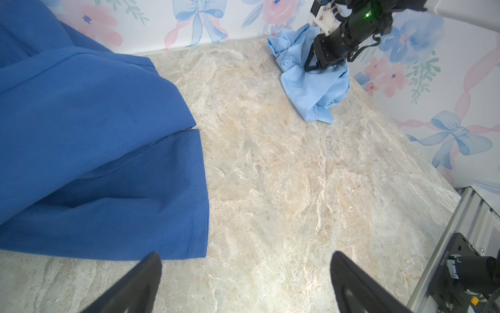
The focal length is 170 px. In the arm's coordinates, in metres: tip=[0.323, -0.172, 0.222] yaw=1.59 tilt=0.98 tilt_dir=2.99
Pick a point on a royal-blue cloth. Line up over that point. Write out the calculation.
Royal-blue cloth: pixel (103, 183)
Going straight down, the gripper lands at: (212, 261)
Error right in the image ≈ -0.179 m
Error up in the image ≈ 0.104 m
Image right, in the arm's axes = (cos(yaw), sin(yaw)) = (cos(1.59), sin(1.59)) = (-0.019, 1.000)
Image up, in the arm's axes = (-sin(yaw), cos(yaw)) = (-1.000, -0.019)
Move = error right × image right + error up × image up = -0.179 × (-0.019, 1.000) + 0.104 × (-1.000, -0.019) = (-0.101, -0.181) m
New position = tip + move = (0.323, -0.172) + (-0.101, -0.181) = (0.222, -0.353) m
Length of the move = √((-0.101)² + (-0.181)²) = 0.207 m
Already lined up (within 0.02 m)? 0.207 ≥ 0.02, so no
